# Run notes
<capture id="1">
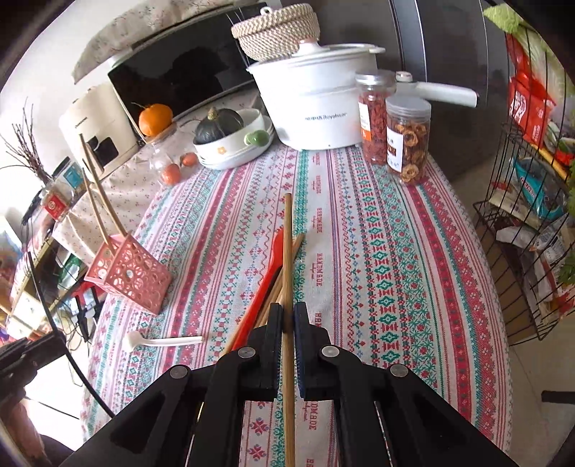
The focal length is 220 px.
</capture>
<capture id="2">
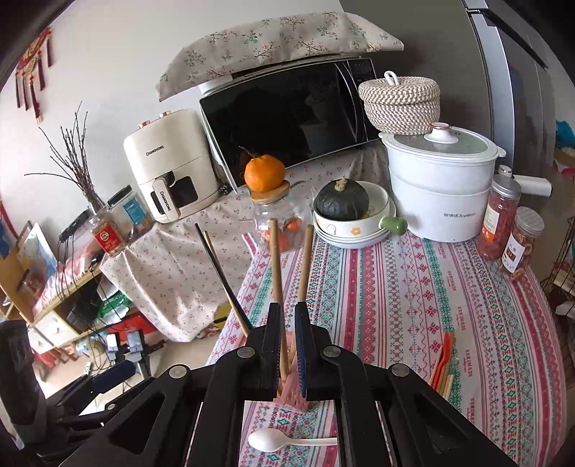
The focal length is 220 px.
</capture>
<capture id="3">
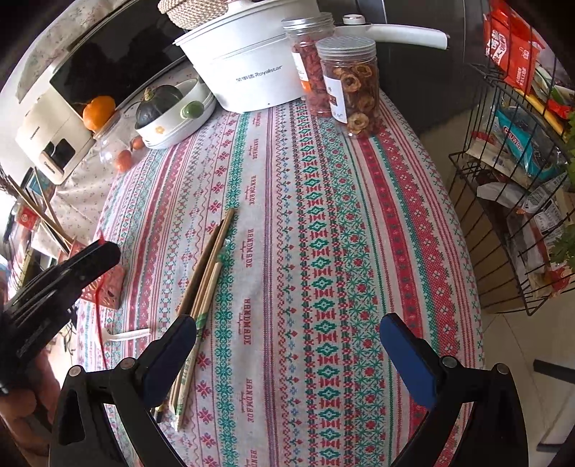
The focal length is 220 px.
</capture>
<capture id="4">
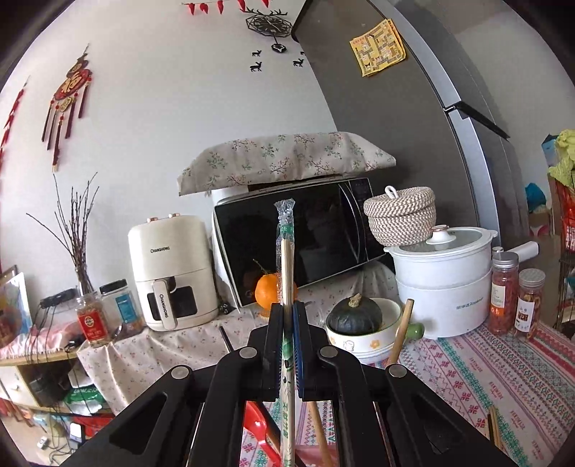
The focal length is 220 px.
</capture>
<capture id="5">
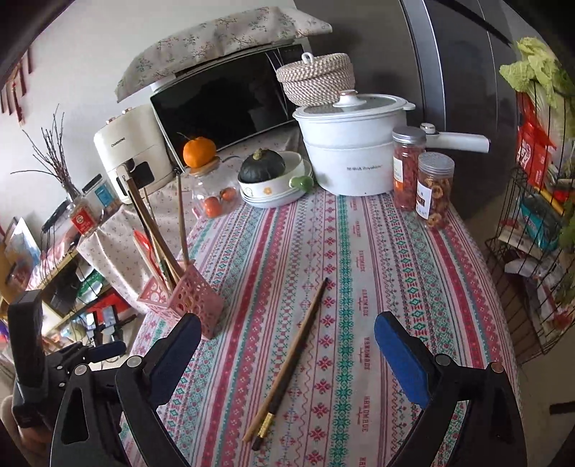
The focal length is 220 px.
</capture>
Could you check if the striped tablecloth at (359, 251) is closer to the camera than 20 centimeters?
no
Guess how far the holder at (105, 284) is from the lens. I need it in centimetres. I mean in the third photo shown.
Its depth is about 22.2 centimeters.
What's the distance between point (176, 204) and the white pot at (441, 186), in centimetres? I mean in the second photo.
Looks like 59.5 centimeters.
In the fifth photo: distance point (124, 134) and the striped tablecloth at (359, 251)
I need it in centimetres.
69.7 centimeters or so.
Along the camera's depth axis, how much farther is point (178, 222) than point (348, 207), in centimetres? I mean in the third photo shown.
About 5.8 centimeters further away.
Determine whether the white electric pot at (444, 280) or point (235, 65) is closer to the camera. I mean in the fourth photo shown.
The white electric pot at (444, 280) is closest.
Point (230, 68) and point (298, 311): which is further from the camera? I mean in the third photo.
I'd go with point (230, 68).
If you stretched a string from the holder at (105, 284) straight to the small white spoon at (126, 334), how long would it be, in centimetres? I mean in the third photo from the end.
Just about 7.5 centimeters.
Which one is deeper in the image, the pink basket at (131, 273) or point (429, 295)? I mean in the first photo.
It would be the pink basket at (131, 273).
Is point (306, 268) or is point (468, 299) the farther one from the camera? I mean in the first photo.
It's point (306, 268).
